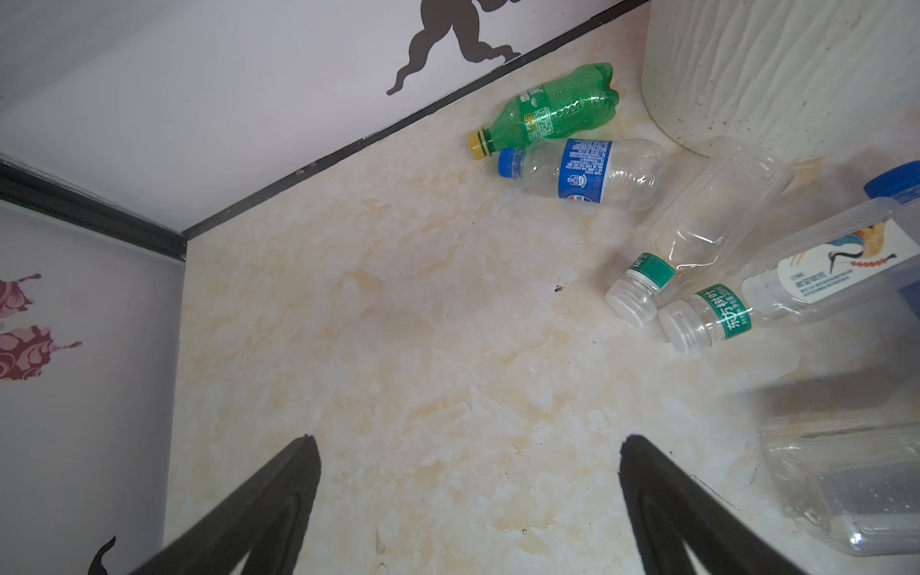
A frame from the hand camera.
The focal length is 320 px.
Please provide the camera-relative position of the green bottle as an (x, y, z) triple in cm, using the convention x right, y down, z forward. Answer: [11.0, -16.5, 33.6]
